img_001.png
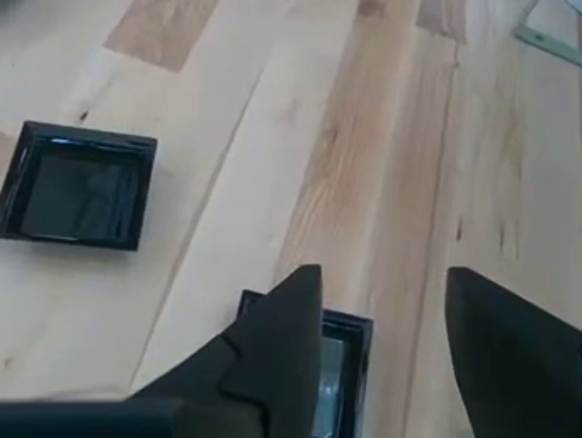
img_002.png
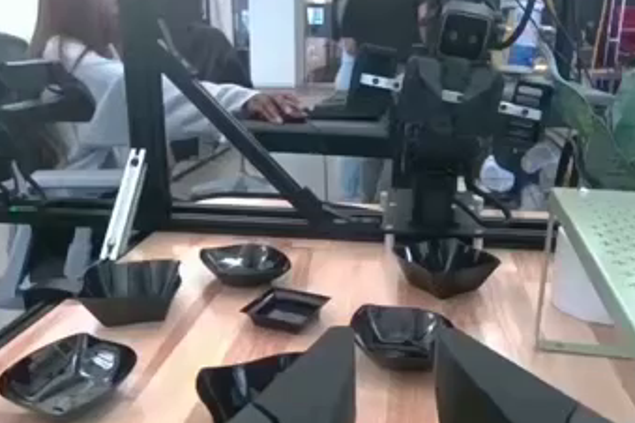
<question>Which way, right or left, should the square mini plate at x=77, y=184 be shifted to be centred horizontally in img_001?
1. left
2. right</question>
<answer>2</answer>
